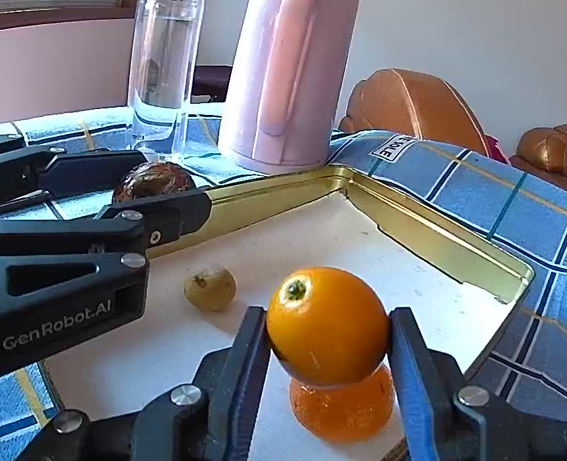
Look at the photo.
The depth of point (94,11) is 146.8 cm.
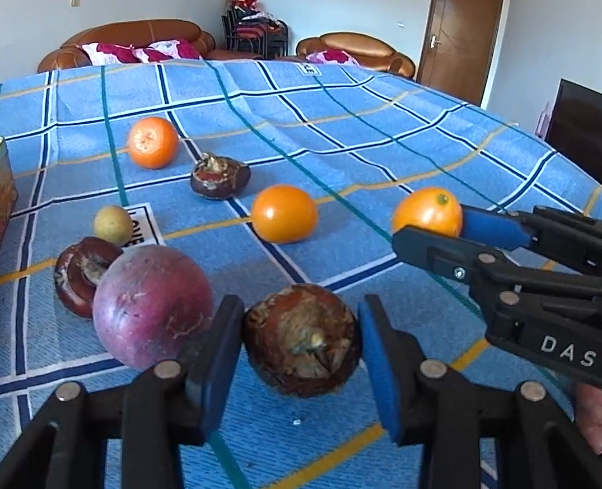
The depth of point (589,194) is 29.0 cm.
